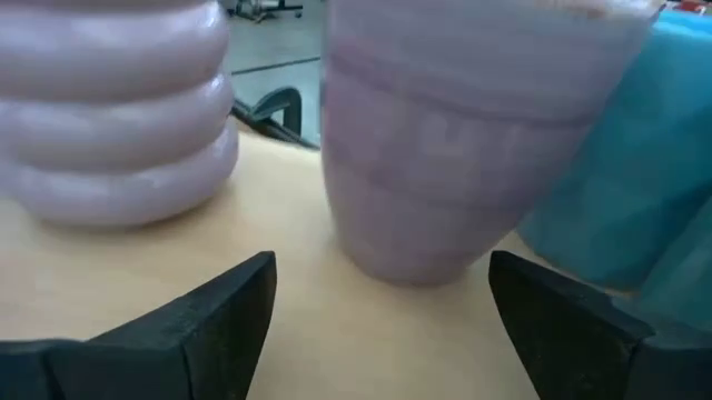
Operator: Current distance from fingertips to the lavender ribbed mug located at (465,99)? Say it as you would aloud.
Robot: two inches
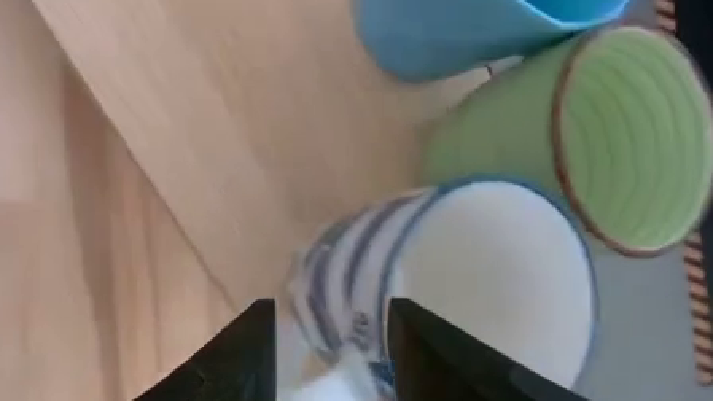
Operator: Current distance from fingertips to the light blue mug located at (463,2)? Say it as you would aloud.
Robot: six inches
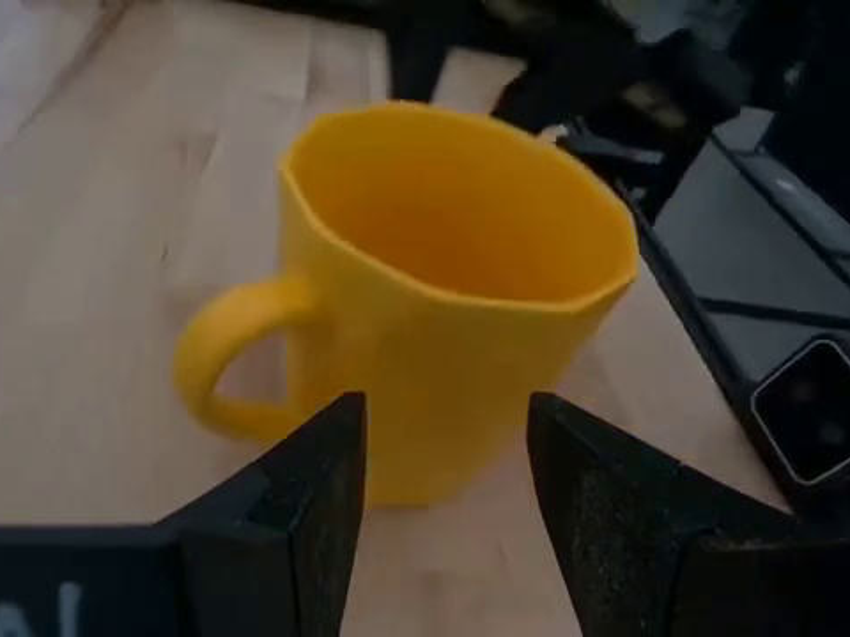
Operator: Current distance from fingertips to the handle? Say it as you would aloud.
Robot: two inches
